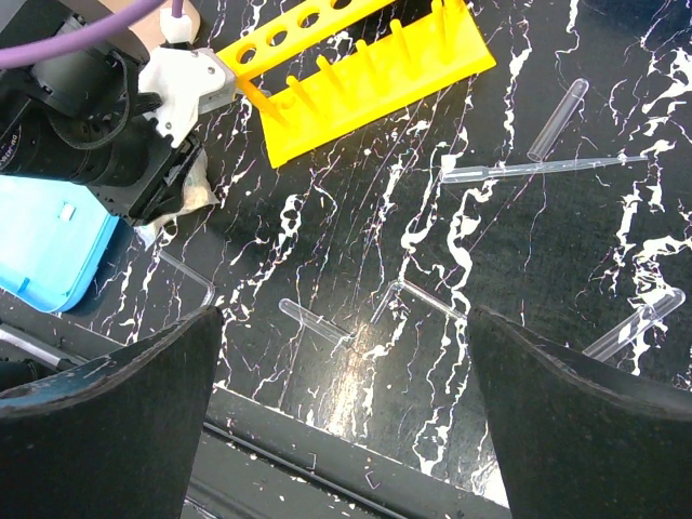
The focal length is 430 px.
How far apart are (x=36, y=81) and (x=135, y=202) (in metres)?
0.124

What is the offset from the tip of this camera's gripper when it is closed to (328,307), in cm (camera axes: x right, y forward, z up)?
(-1.8, 23.7, -2.0)

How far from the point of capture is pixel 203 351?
0.424 feet

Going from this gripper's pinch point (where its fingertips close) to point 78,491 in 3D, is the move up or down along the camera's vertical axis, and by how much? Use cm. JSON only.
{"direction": "down", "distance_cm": 1.9}

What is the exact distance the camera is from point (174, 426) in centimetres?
10.7

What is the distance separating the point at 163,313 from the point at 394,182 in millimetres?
282

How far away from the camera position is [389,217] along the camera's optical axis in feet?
1.261

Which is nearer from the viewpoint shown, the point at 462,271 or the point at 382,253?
the point at 462,271

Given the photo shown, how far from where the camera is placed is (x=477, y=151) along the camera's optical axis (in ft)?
1.208

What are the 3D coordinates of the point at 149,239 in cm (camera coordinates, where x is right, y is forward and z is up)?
(-22.8, 47.8, 2.8)

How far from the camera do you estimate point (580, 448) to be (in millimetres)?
77

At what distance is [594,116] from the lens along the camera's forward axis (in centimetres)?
33.9

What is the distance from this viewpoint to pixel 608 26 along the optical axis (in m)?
0.352

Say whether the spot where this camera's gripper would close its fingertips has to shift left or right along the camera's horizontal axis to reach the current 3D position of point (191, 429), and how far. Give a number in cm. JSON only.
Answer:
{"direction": "left", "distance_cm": 4.3}

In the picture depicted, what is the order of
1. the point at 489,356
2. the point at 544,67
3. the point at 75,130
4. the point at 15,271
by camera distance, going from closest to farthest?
1. the point at 489,356
2. the point at 75,130
3. the point at 544,67
4. the point at 15,271

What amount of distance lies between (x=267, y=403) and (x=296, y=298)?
0.324ft

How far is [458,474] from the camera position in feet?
1.033

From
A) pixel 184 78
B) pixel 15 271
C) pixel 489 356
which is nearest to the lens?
pixel 489 356

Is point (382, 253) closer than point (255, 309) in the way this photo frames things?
Yes

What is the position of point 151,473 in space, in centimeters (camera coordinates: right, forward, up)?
(-4.5, 9.6, -4.8)

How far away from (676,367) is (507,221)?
0.152 meters

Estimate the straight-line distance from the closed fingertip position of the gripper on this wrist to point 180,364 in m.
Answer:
0.058

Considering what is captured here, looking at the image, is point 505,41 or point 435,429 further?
point 505,41

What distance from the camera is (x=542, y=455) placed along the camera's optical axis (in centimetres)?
9.2

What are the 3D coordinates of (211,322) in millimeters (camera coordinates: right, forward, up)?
(-45, 136, -19)

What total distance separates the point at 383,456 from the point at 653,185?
296mm

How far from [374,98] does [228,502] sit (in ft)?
1.297
